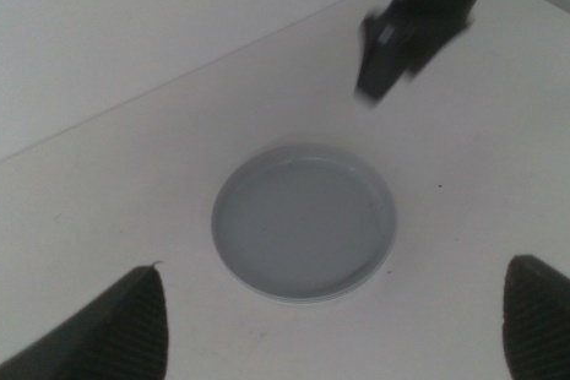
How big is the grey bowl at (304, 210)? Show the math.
Actual size ~ 18.5 cm
Edge pixels: (214, 232), (394, 214)
Apparent size = sqrt((394 - 214)**2 + (232 - 214)**2) = 181 px
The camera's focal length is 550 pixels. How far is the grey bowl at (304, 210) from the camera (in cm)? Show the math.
Distance from the camera = focal length * actual size / apparent size = 550 * 18.5 / 181 = 56.2 cm
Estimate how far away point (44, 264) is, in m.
0.559
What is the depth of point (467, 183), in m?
0.601
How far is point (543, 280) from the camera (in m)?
0.102
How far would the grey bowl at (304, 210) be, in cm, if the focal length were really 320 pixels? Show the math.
Distance from the camera = focal length * actual size / apparent size = 320 * 18.5 / 181 = 32.7 cm
